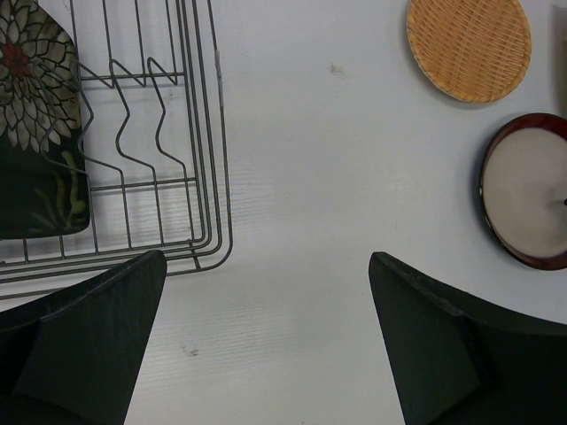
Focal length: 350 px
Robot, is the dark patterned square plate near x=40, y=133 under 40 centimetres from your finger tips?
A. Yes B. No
A
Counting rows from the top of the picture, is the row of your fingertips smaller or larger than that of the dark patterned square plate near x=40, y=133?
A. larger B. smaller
A
